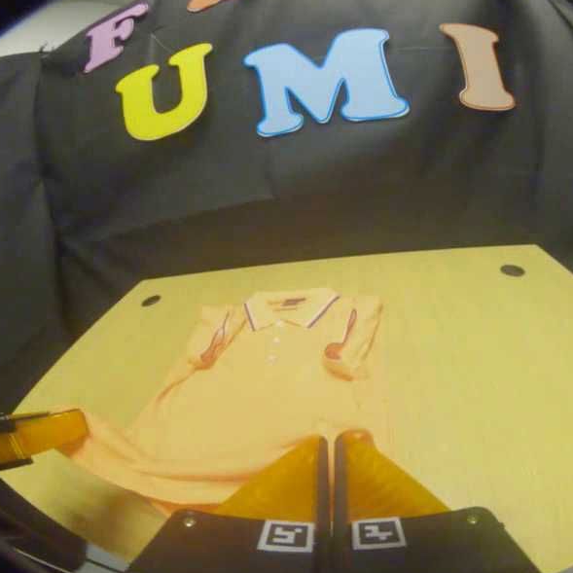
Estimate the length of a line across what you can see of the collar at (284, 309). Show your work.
Physical size ≈ 15.3 cm
Endpoints: (246, 312), (329, 306)
Size in the image = √((329 - 246)² + (312 - 306)²) = 83 px
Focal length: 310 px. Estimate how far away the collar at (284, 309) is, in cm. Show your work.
Depth = focal length × physical size / size in the image = 310 × 15.3 / 83 = 57.1 cm
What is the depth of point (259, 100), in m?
0.566
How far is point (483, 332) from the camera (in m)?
0.419
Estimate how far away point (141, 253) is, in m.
0.800
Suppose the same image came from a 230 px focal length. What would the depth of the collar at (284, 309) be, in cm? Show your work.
Depth = focal length × physical size / size in the image = 230 × 15.3 / 83 = 42.4 cm
